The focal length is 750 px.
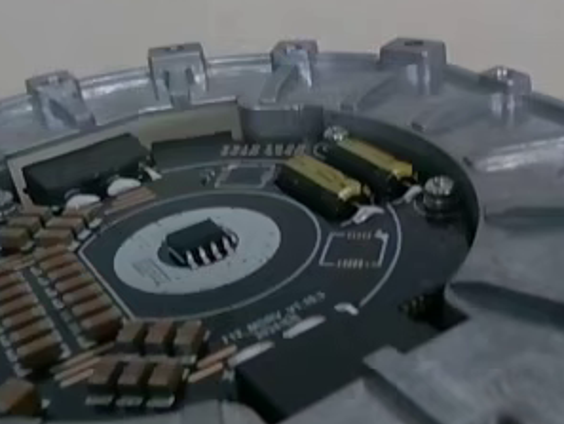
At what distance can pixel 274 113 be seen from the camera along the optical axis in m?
0.11

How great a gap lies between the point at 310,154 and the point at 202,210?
0.02 m

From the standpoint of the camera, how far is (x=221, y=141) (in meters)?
0.11

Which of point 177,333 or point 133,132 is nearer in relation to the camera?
point 177,333

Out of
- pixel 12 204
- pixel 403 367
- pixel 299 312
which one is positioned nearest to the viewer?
pixel 403 367

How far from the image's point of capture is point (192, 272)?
0.264 ft

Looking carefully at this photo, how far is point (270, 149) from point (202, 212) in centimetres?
1.8

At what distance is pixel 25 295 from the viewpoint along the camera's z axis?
3.05 inches

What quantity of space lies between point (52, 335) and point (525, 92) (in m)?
0.06

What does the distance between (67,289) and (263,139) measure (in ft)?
0.13

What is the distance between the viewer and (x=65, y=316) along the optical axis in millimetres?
74

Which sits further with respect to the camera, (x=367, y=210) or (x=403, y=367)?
(x=367, y=210)

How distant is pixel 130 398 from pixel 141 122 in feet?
0.18

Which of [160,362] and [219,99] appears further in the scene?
[219,99]

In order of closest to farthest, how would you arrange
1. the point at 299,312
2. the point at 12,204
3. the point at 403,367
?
the point at 403,367 → the point at 299,312 → the point at 12,204

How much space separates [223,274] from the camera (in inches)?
3.13

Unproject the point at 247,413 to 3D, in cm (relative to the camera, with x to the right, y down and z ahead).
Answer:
(-0.2, 1.3, 5.0)

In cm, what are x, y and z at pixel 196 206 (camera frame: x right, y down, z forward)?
(-1.0, -0.1, 9.5)

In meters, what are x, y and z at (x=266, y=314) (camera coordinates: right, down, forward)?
(-0.001, 0.010, 0.072)

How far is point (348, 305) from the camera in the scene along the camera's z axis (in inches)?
2.75

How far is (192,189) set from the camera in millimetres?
99

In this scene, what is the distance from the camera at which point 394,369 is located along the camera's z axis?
0.161 feet

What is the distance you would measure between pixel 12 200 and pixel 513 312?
6.6 cm
